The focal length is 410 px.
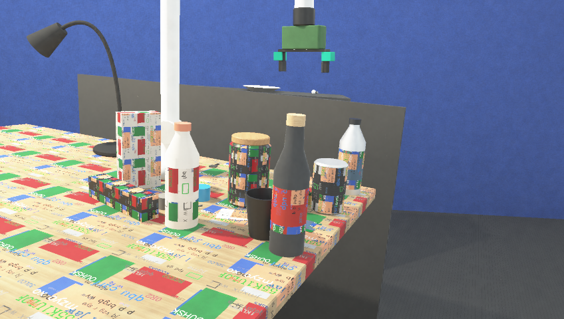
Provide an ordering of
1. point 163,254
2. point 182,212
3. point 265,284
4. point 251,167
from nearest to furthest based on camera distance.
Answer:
point 265,284
point 163,254
point 182,212
point 251,167

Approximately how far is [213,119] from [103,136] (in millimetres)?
613

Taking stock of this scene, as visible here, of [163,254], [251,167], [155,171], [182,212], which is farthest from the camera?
[155,171]

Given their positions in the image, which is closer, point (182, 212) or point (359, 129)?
point (182, 212)

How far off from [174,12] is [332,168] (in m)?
0.548

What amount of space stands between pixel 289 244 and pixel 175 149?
26.1 centimetres

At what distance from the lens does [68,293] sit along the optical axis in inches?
20.79

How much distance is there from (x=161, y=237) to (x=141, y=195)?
110mm

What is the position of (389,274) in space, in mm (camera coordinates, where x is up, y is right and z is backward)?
(-703, 658, -2501)

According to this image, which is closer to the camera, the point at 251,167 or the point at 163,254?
the point at 163,254

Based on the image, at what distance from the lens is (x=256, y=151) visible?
0.848 m

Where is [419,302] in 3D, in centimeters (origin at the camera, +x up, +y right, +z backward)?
(-77.6, 74.7, -221.8)

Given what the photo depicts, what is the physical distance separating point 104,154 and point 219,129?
468mm

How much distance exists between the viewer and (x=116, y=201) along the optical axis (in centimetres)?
81.5

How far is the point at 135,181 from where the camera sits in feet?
3.081

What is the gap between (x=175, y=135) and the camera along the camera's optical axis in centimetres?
72.8

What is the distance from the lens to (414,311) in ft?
6.983

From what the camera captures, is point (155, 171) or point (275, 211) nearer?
point (275, 211)

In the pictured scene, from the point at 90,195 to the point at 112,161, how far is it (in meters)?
0.316

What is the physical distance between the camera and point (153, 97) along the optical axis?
168.9 centimetres

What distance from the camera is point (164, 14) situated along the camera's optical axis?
3.264ft

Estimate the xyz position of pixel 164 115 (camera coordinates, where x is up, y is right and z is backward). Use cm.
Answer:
(11.4, -30.2, -105.1)

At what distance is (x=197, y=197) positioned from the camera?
762mm
